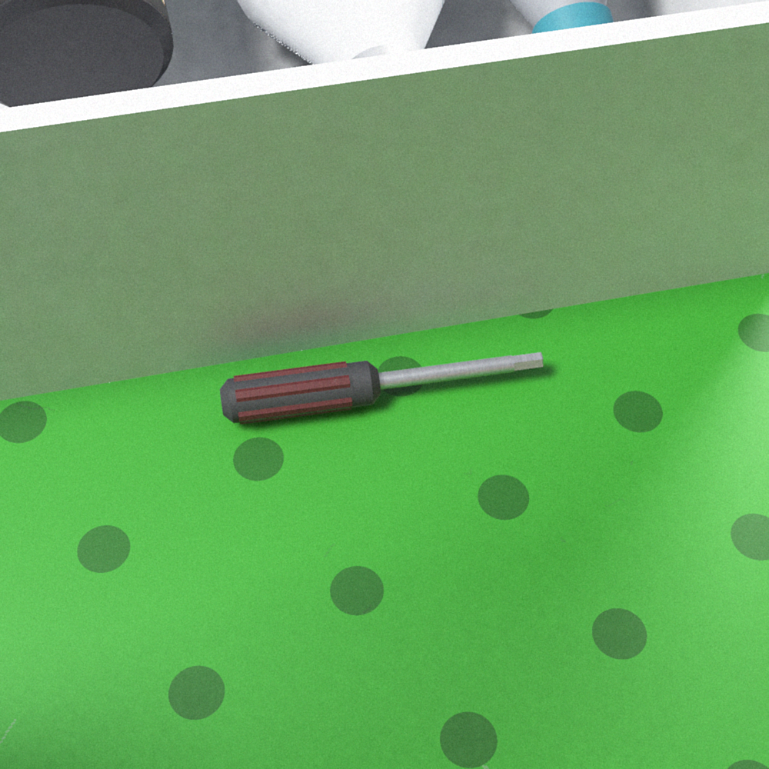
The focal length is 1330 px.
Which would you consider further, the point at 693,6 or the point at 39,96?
the point at 693,6

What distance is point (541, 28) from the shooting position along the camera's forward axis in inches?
18.97

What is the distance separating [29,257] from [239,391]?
0.259 feet

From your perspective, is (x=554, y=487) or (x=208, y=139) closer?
(x=208, y=139)

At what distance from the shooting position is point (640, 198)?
0.422 meters

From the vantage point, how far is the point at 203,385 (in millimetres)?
445

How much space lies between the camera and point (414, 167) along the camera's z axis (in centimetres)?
38.8

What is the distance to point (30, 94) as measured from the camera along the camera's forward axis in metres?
0.438

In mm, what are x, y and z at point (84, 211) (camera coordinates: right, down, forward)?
(-85, -49, 375)

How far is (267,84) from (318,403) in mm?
114

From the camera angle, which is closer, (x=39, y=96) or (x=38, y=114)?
(x=38, y=114)

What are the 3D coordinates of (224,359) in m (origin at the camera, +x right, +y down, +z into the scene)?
(-0.054, -0.008, 0.448)

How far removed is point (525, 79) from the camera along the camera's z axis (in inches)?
14.48

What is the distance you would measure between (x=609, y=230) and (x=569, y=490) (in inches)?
3.38

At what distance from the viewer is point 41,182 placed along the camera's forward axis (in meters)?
0.362

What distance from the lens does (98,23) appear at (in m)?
0.415

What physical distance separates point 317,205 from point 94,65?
9.9 cm
